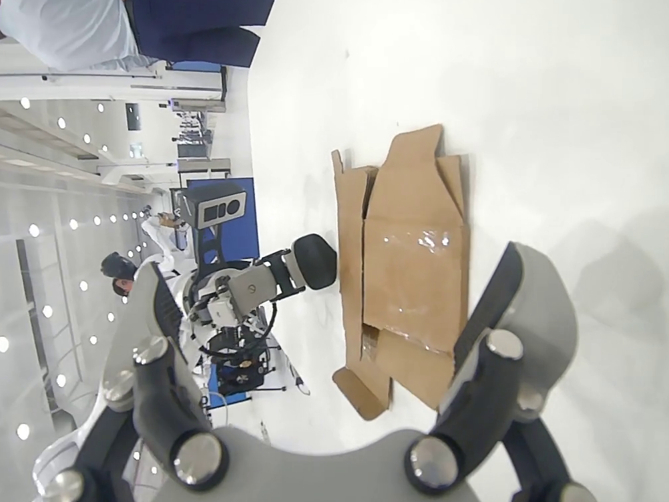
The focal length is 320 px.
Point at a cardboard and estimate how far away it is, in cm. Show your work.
Location: (401, 216)
Edge pixels: (400, 134), (400, 383)
Size in the image = 383 - 134 = 249 px
Physical size ≈ 17.5 cm
Distance = focal length · physical size / size in the image = 320 · 17.5 / 249 = 22.5 cm
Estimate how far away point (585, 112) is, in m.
0.116
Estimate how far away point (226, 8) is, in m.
1.250
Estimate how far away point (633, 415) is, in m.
0.107
